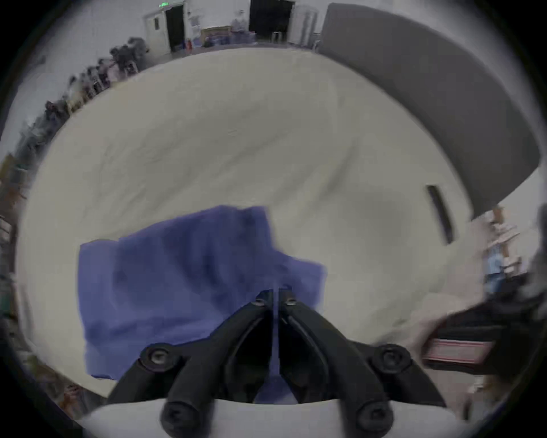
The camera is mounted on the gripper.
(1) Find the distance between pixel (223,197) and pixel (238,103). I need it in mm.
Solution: Approx. 248 millimetres.
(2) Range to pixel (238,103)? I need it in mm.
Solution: Approx. 297 millimetres.
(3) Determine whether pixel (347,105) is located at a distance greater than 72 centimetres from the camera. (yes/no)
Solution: No.
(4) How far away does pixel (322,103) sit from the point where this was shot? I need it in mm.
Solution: Approx. 344 millimetres.
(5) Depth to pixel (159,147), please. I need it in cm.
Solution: Approx. 23 centimetres.
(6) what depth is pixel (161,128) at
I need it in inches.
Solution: Approx. 10 inches.
